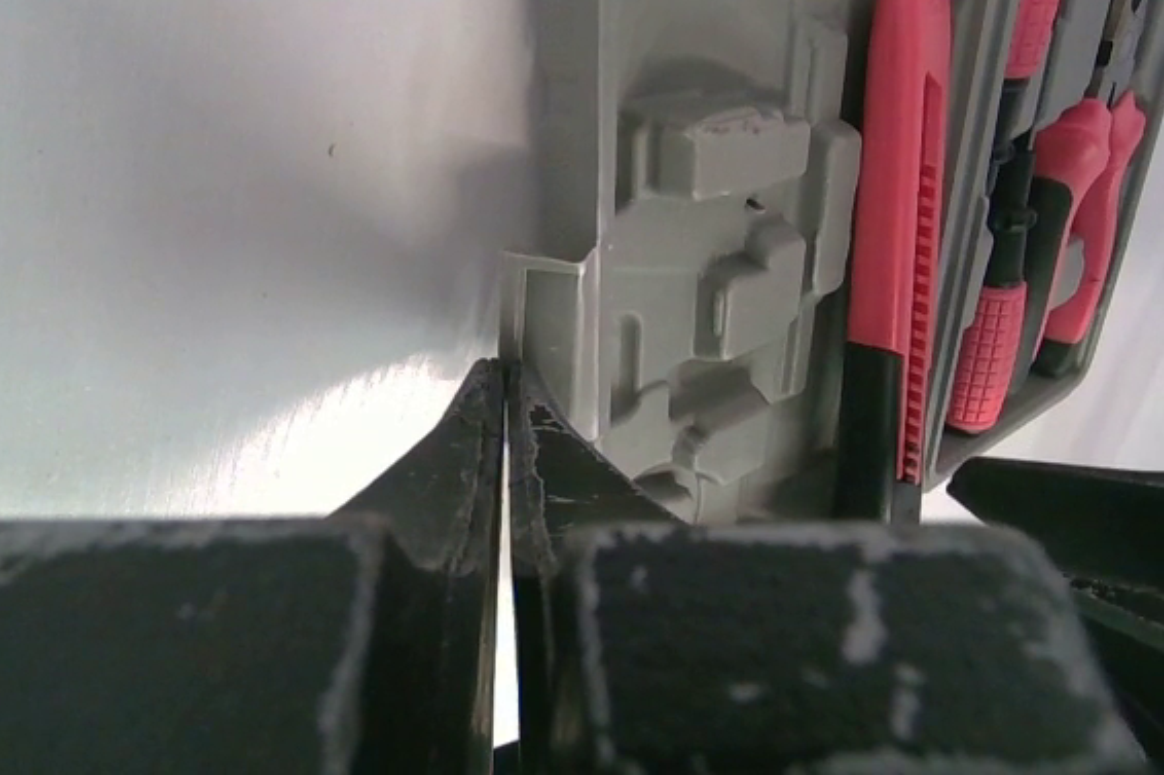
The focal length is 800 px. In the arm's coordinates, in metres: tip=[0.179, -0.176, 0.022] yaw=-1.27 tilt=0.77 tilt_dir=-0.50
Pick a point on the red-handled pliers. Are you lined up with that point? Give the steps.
Red-handled pliers: pixel (1086, 202)
Spot straight below the gripper: (457, 350)
Offset right in the image ~ 0.236 m
Offset up in the image ~ -0.002 m
Image right, in the arm's axes = (cos(yaw), sin(yaw)) = (cos(-1.27), sin(-1.27)) = (0.296, -0.955)
Image up, in the arm's axes = (-sin(yaw), cos(yaw)) = (0.955, 0.296)
Move = offset right * image right + offset up * image up = 0.236 * (0.296, -0.955) + (-0.002) * (0.955, 0.296) = (0.068, -0.226) m
New position = tip + move = (0.179, -0.176) + (0.068, -0.226) = (0.247, -0.402) m
Length of the move = sqrt(0.068**2 + (-0.226)**2) = 0.236 m
Lined up (within 0.02 m)? 0.236 >= 0.02, so no
